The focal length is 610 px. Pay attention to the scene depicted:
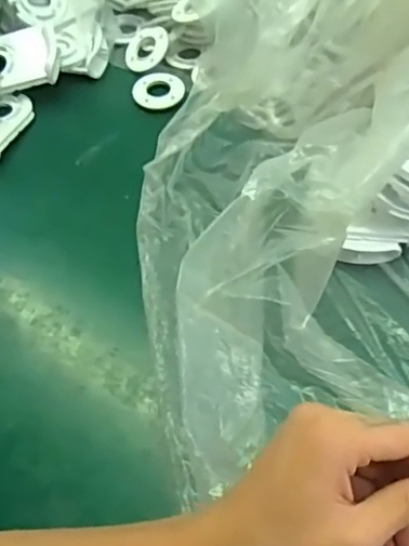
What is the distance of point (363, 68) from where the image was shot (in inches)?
17.95

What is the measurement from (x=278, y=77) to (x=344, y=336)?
0.618ft

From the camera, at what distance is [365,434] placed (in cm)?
26.5

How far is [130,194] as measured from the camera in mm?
483

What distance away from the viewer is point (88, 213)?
473 millimetres

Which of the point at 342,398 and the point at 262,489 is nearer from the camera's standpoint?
the point at 262,489

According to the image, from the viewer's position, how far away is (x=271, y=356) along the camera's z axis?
0.390 m

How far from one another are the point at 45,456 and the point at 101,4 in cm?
42.4

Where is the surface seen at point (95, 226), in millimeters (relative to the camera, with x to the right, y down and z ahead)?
(-83, -34, 465)

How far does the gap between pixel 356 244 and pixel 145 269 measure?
0.492 feet

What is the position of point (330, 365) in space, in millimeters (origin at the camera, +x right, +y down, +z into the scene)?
(81, 61, 385)

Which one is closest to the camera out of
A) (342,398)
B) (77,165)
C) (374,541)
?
(374,541)

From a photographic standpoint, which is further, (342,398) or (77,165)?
(77,165)

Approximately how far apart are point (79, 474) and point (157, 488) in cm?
4.9

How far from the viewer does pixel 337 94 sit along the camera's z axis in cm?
46.1

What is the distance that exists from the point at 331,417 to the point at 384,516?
49 mm

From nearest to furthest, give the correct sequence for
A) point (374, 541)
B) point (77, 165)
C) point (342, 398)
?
point (374, 541)
point (342, 398)
point (77, 165)

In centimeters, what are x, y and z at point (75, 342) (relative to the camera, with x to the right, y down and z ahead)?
(-8.8, 4.9, 41.1)

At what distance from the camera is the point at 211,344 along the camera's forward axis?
1.229ft

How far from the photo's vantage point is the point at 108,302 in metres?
0.426

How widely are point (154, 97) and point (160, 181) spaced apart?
0.363 ft

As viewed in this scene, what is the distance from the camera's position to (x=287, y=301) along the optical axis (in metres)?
0.384
